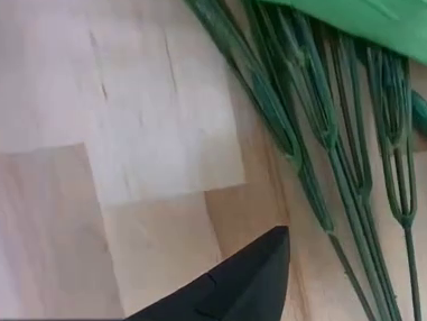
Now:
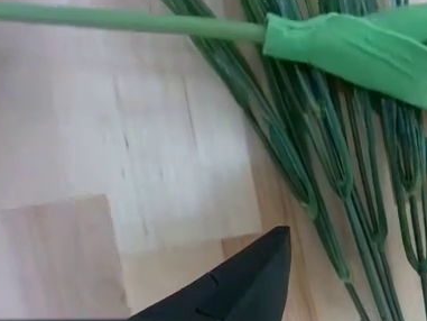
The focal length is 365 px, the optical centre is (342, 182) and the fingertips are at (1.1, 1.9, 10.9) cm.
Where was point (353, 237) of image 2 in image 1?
[337, 188]
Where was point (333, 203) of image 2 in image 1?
[317, 153]
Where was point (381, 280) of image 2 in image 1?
[366, 234]
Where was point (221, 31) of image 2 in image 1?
out of view
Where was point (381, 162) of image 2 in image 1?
[366, 112]
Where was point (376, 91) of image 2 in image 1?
[361, 37]
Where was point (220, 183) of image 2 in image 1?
[203, 136]
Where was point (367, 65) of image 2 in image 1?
[352, 8]
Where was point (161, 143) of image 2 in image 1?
[141, 92]
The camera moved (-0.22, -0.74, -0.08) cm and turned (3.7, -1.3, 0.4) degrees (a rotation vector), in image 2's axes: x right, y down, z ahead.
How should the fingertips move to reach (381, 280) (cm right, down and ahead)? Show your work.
Same point in image 1: (366, 234)
Lens distortion: small
With the camera's turn undone = (366, 234) rotated by (-3.7, 1.3, -0.4) degrees = (375, 258)
Disparity in y = 258 - 280 = -22 px
Pixels from centre = 258 - 182 = 76 px
Depth = (focal length * move down - pixels from centre * move ahead) / disparity = (365 * (-0.74) - 76 * (-0.08)) / (-22) = (-270.1 - (-6.08)) / (-22) = -264.02 / (-22) = 12.0 cm
Right of the camera = (x - centre x) * depth / focal length = (381 - 342) * 12.0 / 365 = 1.3 cm
Down from the camera = (y - centre y) * depth / focal length = (280 - 182) * 12.0 / 365 = 3.2 cm
Offset = (right, down, depth) - fingertips = (1.3, 3.2, 12.0) - (1.1, 1.9, 10.9) = (0.2, 1.3, 1.1) cm
If I closed now, would that point be between the fingertips? maybe
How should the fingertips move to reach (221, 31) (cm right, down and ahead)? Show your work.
Same point in image 1: out of view, so can't triangulate
Depth ≈ 9.4 cm
Right of the camera = (x - centre x) * depth / focal length = (221 - 342) * 9.4 / 365 = -3.1 cm
Down from the camera = (y - centre y) * depth / focal length = (31 - 182) * 9.4 / 365 = -3.9 cm
Offset = (right, down, depth) - fingertips = (-3.1, -3.9, 9.4) - (1.1, 1.9, 10.9) = (-4.2, -5.8, -1.5) cm
If I closed now, would that point be between the fingertips? no
